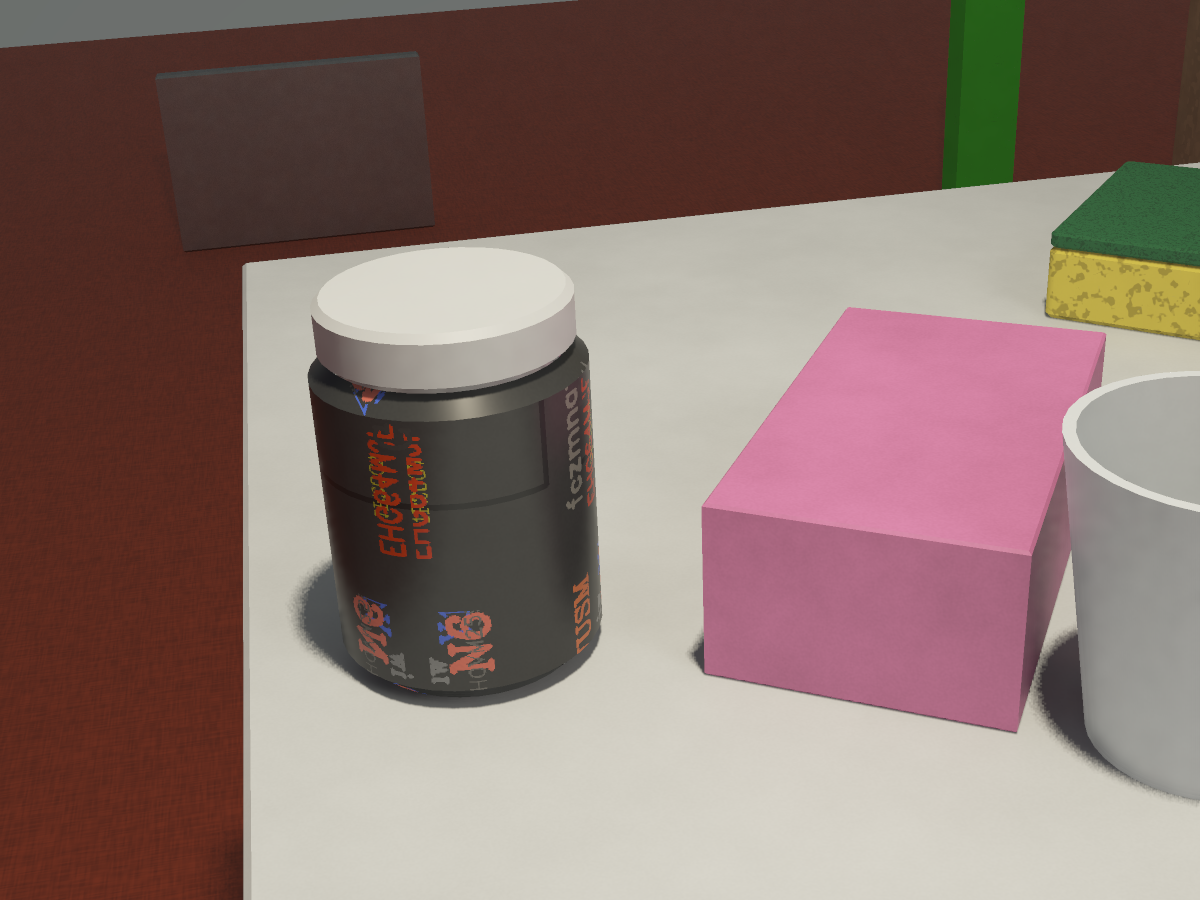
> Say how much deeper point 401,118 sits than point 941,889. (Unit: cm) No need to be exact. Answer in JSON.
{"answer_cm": 241}
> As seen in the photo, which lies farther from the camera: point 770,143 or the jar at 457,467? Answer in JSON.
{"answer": "point 770,143"}
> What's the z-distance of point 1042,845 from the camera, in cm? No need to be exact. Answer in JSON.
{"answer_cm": 35}
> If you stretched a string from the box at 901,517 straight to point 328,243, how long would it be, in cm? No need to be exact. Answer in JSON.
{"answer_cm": 249}
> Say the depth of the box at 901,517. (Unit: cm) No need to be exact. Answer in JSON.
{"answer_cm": 39}
